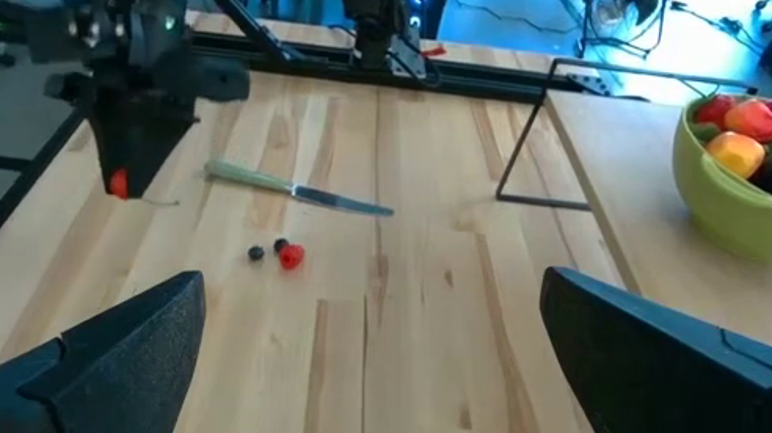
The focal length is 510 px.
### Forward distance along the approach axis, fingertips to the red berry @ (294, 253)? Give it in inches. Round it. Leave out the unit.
14

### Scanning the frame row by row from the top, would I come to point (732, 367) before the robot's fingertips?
no

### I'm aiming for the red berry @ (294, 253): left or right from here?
left

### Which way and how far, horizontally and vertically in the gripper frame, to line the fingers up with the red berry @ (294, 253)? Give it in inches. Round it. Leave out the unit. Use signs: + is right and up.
-2, -6

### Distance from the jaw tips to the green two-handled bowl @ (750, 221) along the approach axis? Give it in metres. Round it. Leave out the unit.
0.19

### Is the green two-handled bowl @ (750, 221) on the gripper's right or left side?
right

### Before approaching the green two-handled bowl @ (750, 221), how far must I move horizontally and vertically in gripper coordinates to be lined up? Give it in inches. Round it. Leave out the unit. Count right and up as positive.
9, -2

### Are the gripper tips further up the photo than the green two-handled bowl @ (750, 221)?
no

